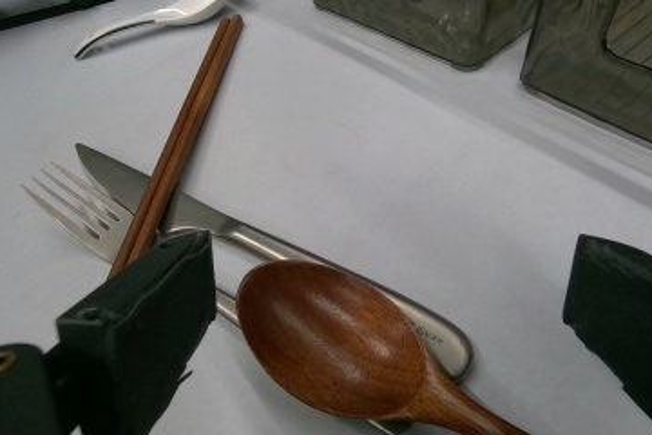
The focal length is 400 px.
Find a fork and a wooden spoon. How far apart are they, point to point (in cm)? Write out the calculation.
Fork: pixel (105, 218), depth ≈ 19.0 cm
Wooden spoon: pixel (332, 339), depth ≈ 12.2 cm
Offset across the image ≈ 11.9 cm
Depth offset = 19.0 − 12.2 = 6.8 cm
Total distance = √(offset across the image² + depth offset²) = √(11.9² + 6.8²) = 13.7 cm
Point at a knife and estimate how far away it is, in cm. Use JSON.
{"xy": [191, 214], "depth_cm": 18.0}
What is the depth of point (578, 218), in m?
0.156
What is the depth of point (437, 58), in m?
0.232
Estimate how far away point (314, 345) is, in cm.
12.2
